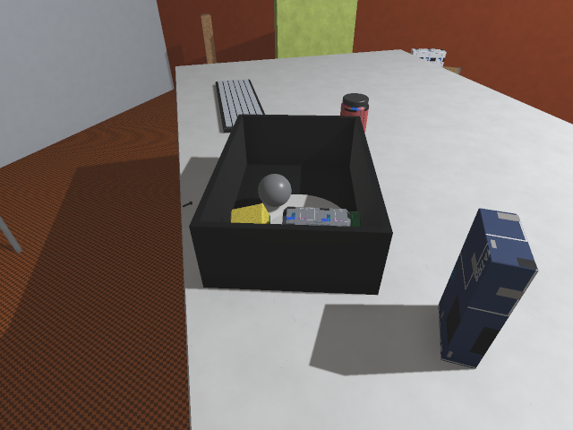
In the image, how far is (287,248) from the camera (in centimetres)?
45.7

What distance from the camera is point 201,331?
457 mm

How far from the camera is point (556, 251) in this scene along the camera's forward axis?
1.880ft

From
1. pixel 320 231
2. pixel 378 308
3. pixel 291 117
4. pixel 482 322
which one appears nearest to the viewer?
pixel 482 322

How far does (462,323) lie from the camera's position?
1.231 feet

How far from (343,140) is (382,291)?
37.1cm

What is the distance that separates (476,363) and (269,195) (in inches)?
15.34

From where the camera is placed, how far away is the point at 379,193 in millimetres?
500

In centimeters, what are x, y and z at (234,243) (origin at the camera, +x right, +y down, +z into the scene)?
(-7.0, 3.8, 45.7)

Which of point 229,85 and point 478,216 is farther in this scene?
point 229,85

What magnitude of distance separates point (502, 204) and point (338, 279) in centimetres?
41.5

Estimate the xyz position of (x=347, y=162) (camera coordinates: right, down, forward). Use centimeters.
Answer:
(14.1, -12.0, 78.7)

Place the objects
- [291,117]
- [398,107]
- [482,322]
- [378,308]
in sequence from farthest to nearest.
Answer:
[398,107]
[291,117]
[378,308]
[482,322]

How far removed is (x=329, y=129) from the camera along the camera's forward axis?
74.1 centimetres

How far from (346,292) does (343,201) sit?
0.231m

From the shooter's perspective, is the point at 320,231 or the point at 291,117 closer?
the point at 320,231

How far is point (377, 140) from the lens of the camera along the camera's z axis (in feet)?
2.979

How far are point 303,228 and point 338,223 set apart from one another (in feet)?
0.266

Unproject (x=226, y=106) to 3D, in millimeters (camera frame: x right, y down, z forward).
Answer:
(-188, -338, 1065)

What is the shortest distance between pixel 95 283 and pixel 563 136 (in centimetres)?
189.3

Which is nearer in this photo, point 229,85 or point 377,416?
point 377,416

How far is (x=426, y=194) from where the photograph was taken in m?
0.706

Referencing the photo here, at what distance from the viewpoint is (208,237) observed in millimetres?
454
